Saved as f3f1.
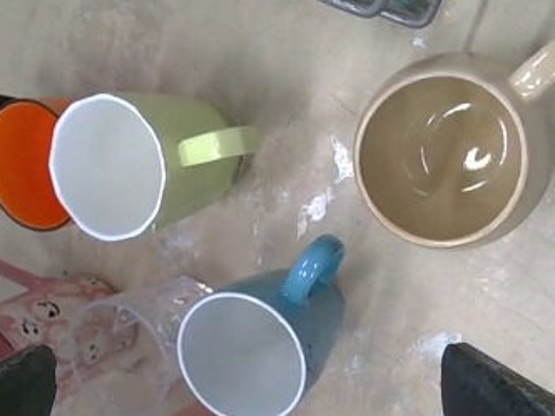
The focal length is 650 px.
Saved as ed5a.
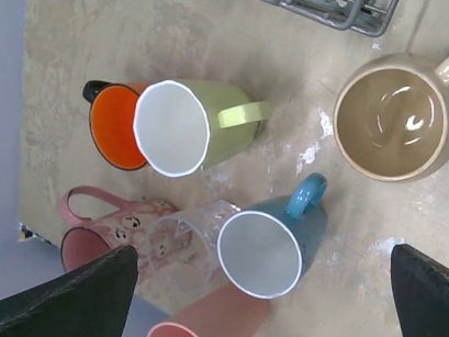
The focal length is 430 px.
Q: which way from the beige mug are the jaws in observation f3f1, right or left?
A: left
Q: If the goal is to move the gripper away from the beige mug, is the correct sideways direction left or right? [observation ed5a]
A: left
